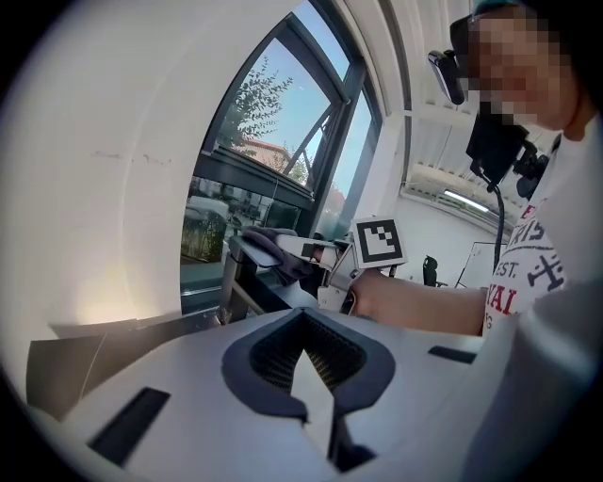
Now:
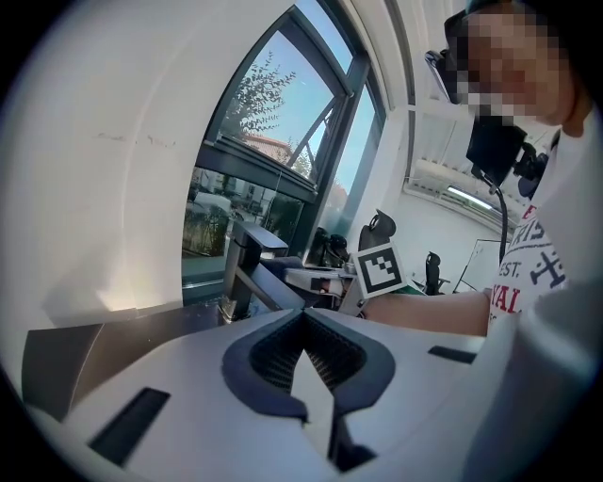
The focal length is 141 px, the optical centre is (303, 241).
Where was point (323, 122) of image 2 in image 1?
[320, 129]
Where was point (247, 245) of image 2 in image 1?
[243, 260]
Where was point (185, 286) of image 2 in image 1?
[183, 293]
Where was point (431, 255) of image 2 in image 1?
[428, 259]
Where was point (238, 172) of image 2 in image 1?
[235, 181]
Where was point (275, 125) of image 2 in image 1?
[273, 130]
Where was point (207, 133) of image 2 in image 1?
[205, 142]
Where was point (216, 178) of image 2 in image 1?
[214, 183]
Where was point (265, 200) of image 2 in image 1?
[262, 204]
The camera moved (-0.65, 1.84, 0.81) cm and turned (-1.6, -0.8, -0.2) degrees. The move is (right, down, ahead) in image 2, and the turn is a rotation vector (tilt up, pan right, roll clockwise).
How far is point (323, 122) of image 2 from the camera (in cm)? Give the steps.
Same point in image 1: (320, 129)
Lens distortion: too large to triangulate
Estimated depth ≈ 80.2 cm
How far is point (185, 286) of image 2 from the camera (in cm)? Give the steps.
Same point in image 1: (183, 293)
Lens distortion: too large to triangulate
Estimated depth ≈ 56.1 cm
